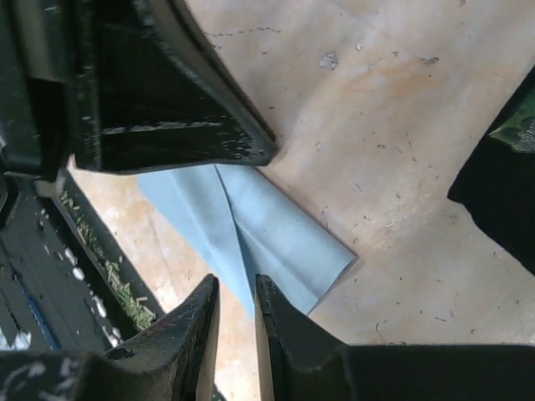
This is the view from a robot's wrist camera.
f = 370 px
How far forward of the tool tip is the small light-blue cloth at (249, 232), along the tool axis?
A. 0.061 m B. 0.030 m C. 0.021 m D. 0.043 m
D.
